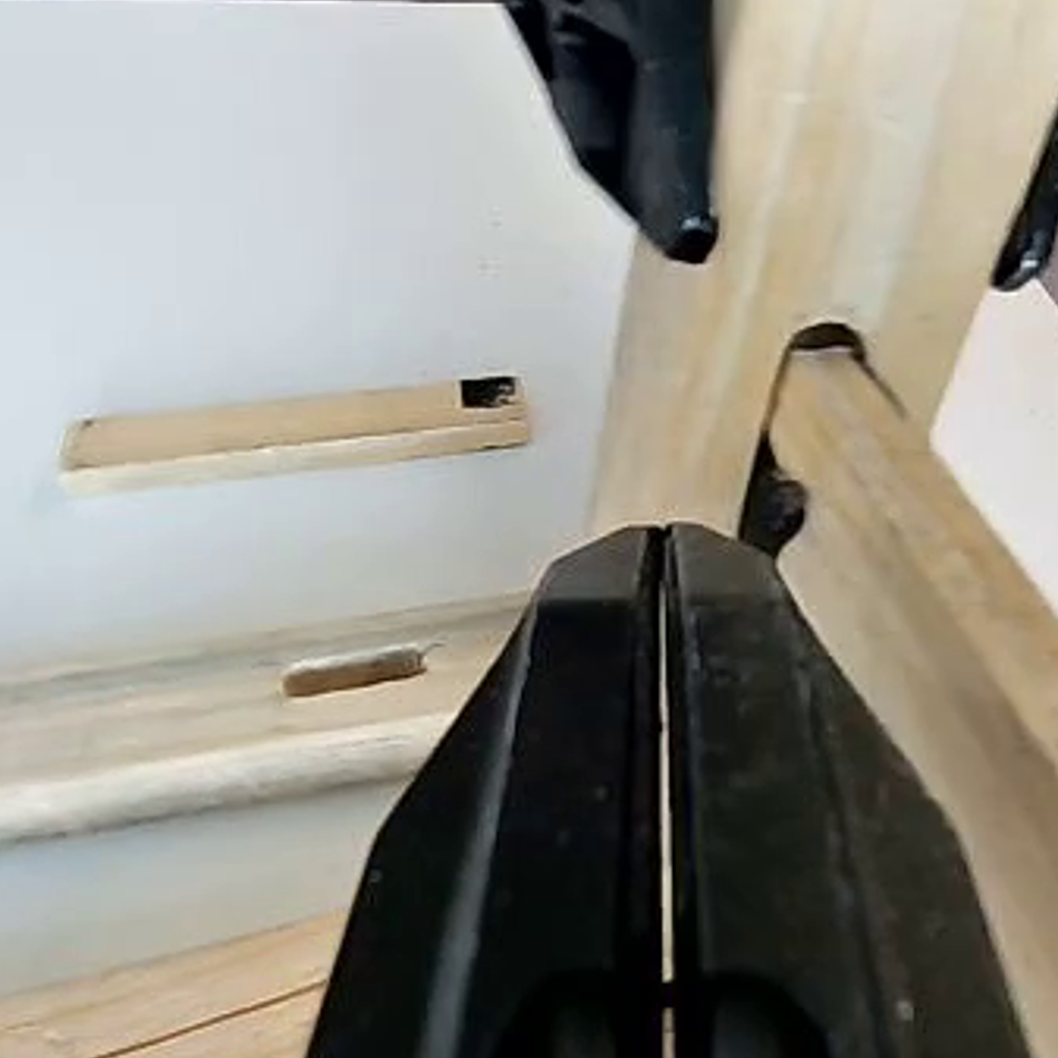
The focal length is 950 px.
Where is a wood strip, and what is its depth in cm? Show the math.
Position in the image: (117, 453)
Edge pixels: (62, 460), (527, 411)
Size in pixels = √((527 - 62)² + (460 - 411)²) = 468 px
Physical size ≈ 12.6 cm
Distance from the camera = focal length · physical size / size in pixels = 950 · 12.6 / 468 = 25.6 cm
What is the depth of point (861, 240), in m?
0.117
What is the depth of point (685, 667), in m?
0.069
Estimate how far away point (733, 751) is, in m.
0.061
